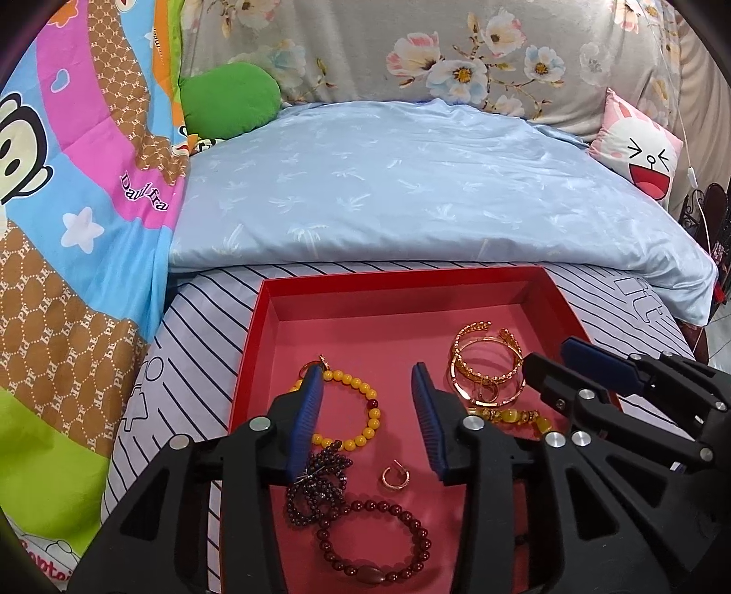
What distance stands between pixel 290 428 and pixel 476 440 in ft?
0.179

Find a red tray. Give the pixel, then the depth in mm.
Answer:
(256, 347), 180 mm

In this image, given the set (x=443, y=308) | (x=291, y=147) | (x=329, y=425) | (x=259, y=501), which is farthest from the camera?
(x=291, y=147)

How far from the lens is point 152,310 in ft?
0.802

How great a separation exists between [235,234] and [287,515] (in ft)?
0.865

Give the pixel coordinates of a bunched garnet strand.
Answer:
(320, 485)

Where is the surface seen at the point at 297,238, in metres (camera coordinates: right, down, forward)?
(-0.067, -0.057, 0.266)

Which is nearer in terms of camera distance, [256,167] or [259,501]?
[259,501]

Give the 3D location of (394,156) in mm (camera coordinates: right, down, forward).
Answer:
(47, -238, 430)

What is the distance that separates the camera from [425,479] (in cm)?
14.7

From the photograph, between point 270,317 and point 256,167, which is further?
point 256,167

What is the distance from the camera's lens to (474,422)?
70mm

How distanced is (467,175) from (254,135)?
1.824 feet

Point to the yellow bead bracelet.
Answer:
[361,411]

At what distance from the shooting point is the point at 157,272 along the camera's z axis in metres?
0.253

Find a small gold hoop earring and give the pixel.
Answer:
(395, 478)

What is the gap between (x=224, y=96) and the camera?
0.572 metres

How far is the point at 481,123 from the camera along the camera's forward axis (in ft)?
2.259

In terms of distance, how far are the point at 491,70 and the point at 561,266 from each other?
2.789ft

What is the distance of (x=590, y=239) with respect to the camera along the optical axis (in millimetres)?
280

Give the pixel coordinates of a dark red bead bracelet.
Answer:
(375, 539)

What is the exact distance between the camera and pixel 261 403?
0.572ft
